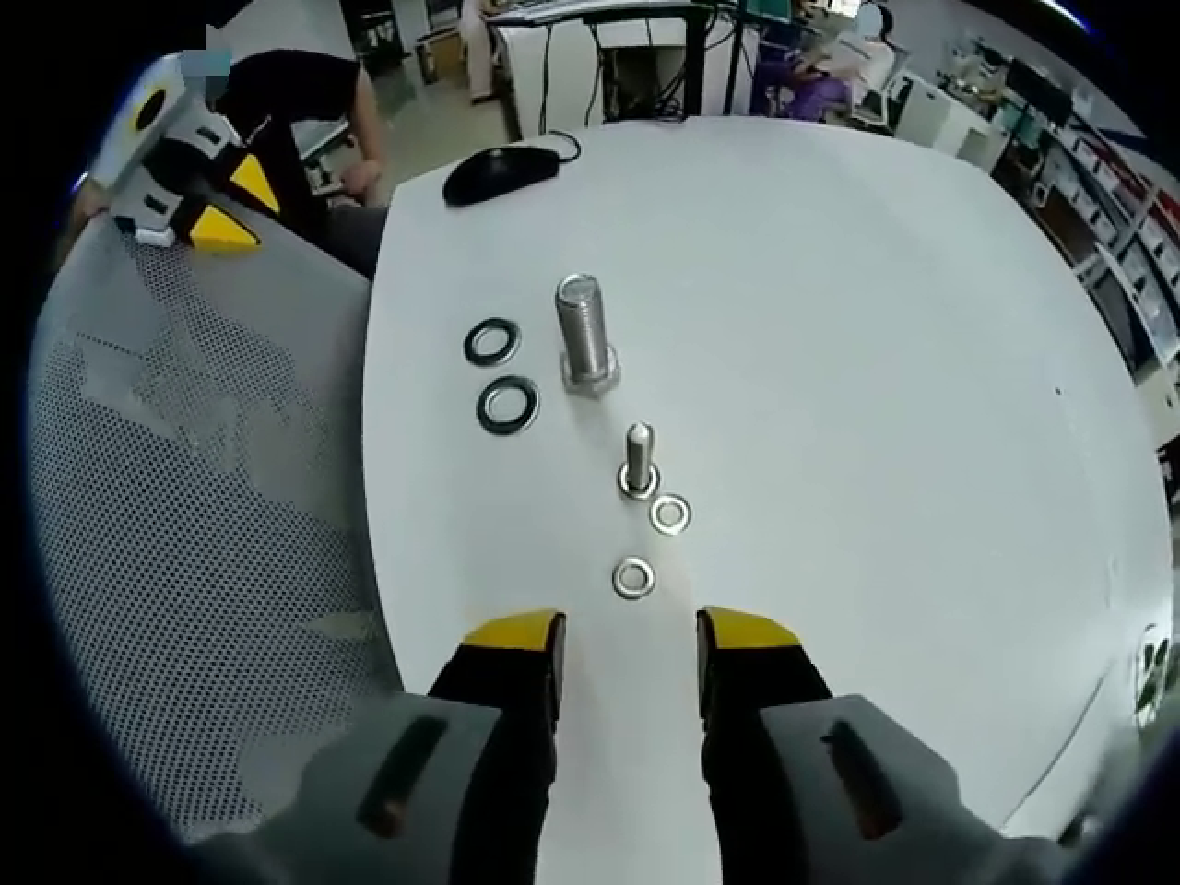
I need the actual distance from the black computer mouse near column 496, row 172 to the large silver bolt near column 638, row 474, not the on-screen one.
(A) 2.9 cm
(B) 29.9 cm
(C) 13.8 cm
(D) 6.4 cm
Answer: B
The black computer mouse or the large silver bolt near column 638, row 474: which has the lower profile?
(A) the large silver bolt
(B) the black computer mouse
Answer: B
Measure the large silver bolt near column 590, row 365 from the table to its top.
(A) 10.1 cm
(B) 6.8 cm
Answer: B
